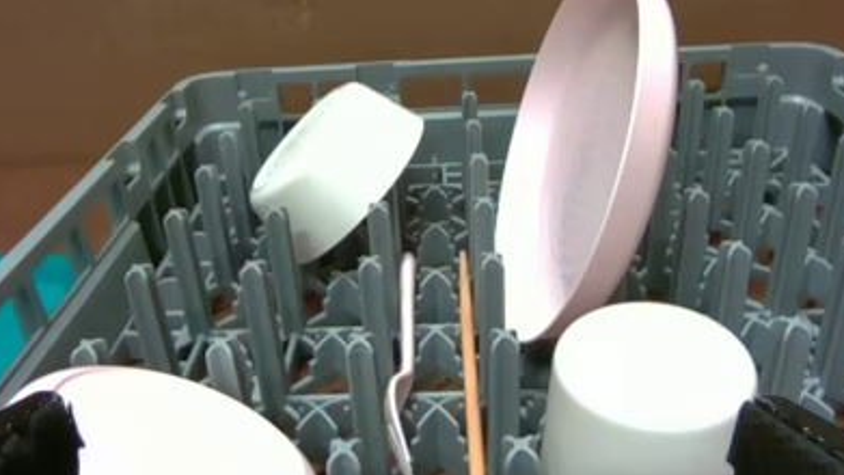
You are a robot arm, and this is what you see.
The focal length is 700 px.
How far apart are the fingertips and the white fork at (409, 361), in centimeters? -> 24.9cm
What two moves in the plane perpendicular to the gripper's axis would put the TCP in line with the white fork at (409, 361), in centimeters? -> right 0.1cm, down 15.1cm
